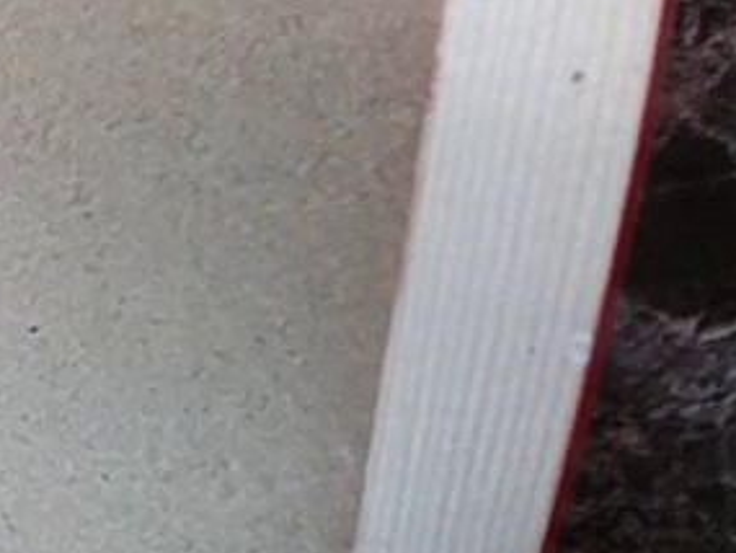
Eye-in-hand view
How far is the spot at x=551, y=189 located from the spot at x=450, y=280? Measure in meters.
They're about 0.011 m apart.
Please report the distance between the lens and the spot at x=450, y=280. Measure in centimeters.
Depth: 7.1 cm.
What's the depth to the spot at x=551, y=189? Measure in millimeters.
67 mm.
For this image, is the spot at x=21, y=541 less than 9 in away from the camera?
yes
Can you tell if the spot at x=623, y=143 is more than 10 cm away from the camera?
no
